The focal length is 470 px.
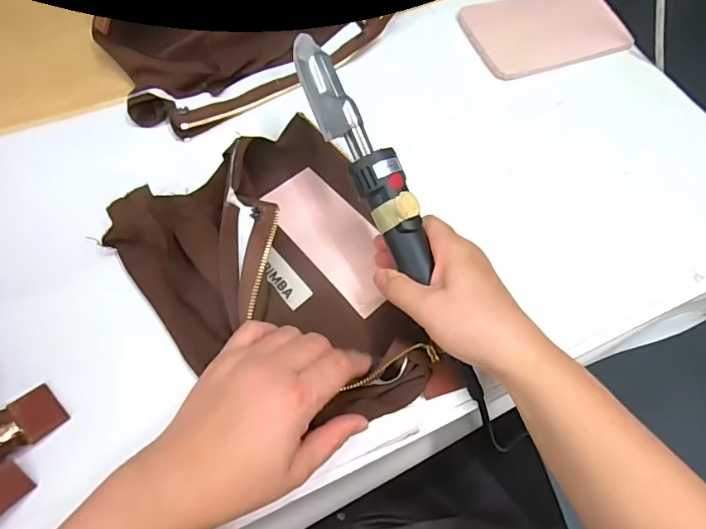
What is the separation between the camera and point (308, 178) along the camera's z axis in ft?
1.427

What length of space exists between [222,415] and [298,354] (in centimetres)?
5.6

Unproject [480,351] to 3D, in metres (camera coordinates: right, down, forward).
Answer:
(0.080, 0.055, 0.291)

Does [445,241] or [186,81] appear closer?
[445,241]

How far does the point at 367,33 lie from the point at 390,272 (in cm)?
30.9

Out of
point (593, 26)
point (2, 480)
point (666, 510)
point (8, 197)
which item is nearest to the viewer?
point (666, 510)

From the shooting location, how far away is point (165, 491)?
248 millimetres

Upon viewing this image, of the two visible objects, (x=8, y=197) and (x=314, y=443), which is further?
(x=8, y=197)

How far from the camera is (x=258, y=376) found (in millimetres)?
274

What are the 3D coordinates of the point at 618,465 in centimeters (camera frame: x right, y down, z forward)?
(15.1, 11.5, 26.1)

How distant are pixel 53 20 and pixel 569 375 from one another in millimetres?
629

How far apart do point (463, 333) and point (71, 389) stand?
0.294m

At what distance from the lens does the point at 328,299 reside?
383 mm

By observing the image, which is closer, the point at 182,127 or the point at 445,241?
the point at 445,241

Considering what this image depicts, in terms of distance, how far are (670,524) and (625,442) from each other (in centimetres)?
4.4

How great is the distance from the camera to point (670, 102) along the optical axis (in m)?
0.499

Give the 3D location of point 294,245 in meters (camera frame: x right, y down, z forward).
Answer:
(-0.050, -0.016, 0.402)

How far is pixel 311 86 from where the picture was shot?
359 millimetres

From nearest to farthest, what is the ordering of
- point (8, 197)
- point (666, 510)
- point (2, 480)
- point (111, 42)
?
point (666, 510), point (2, 480), point (8, 197), point (111, 42)

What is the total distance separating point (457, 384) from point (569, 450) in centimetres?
9.1

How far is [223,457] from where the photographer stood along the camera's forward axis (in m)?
0.253

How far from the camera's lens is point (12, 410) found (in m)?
0.333

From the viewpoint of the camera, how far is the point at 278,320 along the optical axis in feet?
1.194
